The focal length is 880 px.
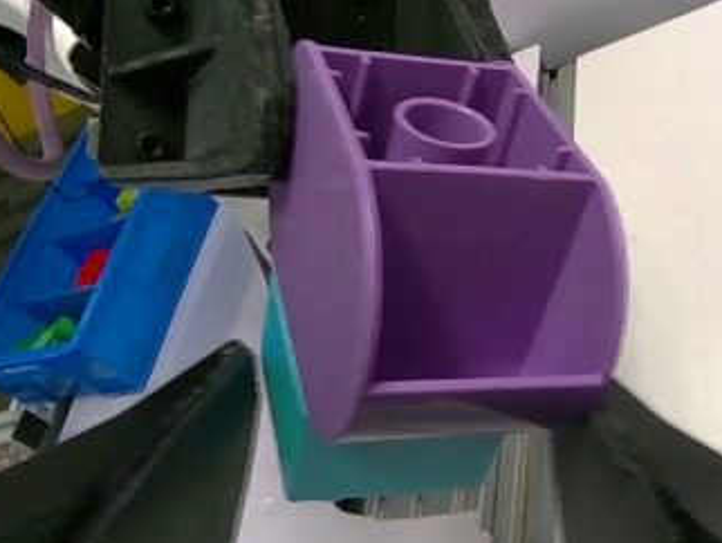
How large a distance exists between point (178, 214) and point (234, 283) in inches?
4.43

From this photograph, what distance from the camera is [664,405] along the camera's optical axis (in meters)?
0.478

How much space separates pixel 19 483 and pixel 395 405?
0.039 metres

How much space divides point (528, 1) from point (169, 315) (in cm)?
44.4

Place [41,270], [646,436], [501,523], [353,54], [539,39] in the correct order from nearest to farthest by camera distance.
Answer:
[646,436]
[353,54]
[501,523]
[539,39]
[41,270]

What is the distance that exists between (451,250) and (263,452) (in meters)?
0.581

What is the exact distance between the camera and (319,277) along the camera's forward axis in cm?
11.1

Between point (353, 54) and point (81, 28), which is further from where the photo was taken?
point (81, 28)

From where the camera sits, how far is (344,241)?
100 mm

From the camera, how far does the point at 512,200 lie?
4.08 inches

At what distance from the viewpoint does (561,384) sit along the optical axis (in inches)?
3.99

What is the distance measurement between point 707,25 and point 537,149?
60.3 cm

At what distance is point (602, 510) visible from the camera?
103 millimetres

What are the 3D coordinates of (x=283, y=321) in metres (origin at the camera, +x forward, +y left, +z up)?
(0.131, 0.011, -0.007)

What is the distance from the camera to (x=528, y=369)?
11.4cm

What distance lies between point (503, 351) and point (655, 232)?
476 mm

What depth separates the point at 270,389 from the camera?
139mm

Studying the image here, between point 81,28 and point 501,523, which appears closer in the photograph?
point 81,28

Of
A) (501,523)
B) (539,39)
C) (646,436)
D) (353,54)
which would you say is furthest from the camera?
(539,39)

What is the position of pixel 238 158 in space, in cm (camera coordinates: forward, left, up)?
(13.4, 1.8, 1.7)

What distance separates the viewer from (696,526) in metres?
0.072

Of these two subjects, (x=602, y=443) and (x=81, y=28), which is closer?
(x=602, y=443)

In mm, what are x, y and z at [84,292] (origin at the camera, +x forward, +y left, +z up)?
(884, 268, -21)
